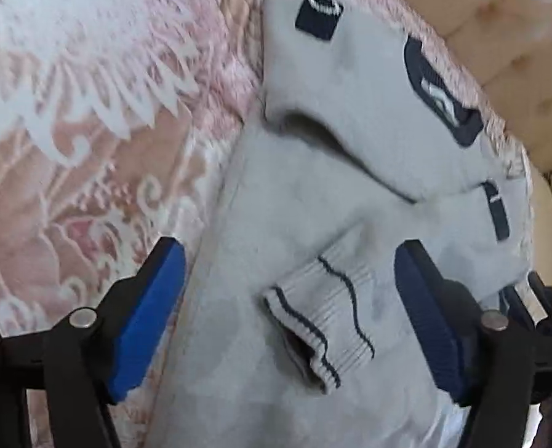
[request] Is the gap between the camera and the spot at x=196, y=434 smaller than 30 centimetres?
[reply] Yes.
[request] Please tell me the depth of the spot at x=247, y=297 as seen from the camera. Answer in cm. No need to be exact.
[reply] 17 centimetres.
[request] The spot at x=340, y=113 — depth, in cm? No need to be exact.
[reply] 21 centimetres.
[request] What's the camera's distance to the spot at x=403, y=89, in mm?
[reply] 270 millimetres.
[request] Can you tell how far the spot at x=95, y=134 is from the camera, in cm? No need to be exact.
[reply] 14 centimetres.
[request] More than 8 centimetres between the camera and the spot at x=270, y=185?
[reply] Yes.
